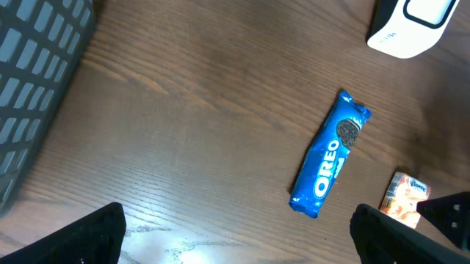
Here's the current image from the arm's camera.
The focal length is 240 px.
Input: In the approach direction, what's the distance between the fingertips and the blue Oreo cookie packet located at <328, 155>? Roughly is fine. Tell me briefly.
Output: Estimated 23 cm.
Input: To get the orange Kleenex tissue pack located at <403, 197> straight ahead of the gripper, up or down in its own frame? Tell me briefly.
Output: Go down.
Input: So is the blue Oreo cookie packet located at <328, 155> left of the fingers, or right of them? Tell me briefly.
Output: Right, I think.
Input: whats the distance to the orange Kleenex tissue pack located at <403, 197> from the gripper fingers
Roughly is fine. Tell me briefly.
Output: 40 cm from the fingertips.
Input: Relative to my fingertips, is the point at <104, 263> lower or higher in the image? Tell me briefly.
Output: In the image, the point at <104, 263> appears lower than the fingertips.
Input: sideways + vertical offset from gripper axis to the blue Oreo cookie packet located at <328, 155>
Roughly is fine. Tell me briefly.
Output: You'd move 13 cm right and 11 cm down.
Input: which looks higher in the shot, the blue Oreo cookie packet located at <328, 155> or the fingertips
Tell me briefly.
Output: In the shot, the blue Oreo cookie packet located at <328, 155> appears higher than the fingertips.
